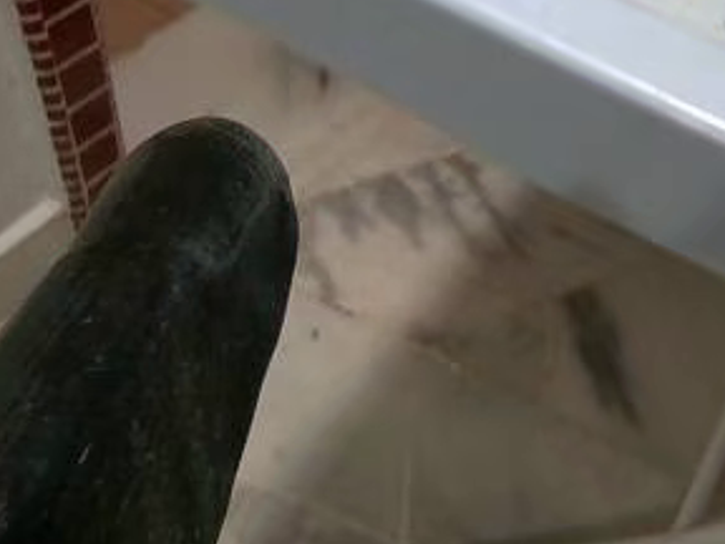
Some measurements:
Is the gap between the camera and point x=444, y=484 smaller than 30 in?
no

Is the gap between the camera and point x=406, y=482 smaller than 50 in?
yes

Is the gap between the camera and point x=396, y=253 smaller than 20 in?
no

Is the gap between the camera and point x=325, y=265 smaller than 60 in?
yes

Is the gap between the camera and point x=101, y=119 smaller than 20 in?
no

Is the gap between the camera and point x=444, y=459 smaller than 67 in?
yes

